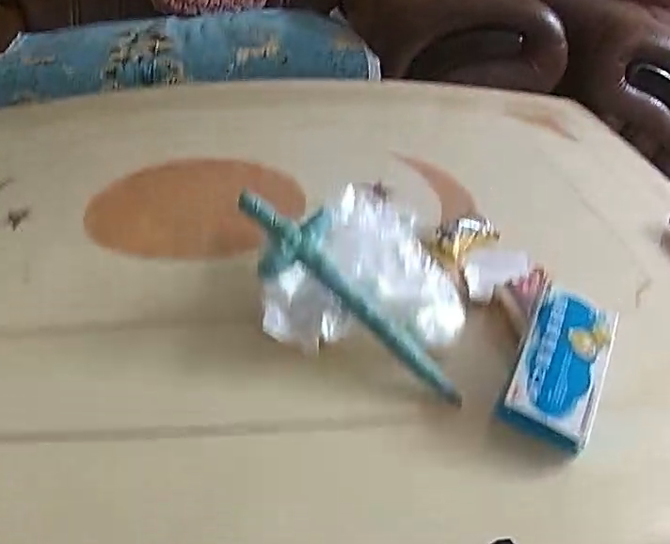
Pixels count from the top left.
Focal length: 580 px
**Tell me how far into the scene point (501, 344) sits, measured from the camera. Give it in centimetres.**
41.2

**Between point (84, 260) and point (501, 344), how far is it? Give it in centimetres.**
34.3

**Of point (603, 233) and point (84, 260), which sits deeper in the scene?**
point (603, 233)

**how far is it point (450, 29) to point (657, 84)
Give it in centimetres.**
61.7

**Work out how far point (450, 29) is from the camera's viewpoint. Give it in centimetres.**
123.0

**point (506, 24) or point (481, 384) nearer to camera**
point (481, 384)

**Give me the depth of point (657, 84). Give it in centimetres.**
134.4

